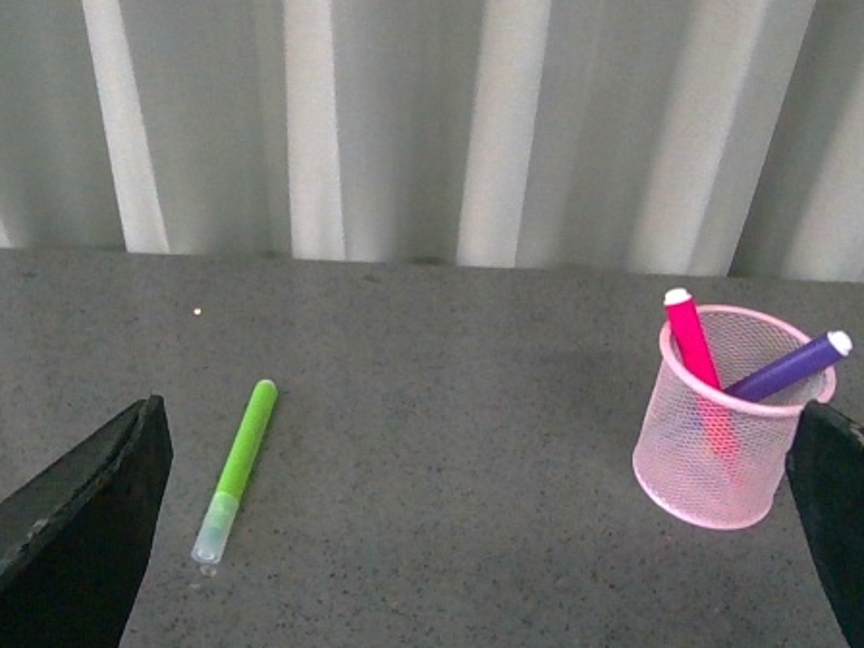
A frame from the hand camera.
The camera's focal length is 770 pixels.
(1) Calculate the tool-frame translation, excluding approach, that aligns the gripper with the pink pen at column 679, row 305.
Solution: To line the gripper up with the pink pen at column 679, row 305 in its own frame, it should move 5.3 in to the right and 5.7 in down.
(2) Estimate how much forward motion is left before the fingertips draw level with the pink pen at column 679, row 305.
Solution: Close to 10.0 in.
